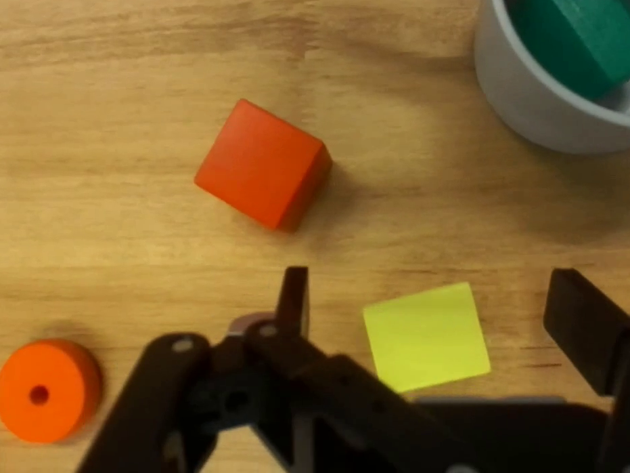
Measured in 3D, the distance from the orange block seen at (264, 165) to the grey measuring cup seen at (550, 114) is 0.086 m.
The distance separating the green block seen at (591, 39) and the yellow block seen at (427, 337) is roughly 0.098 m.
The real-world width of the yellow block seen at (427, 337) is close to 0.034 m.
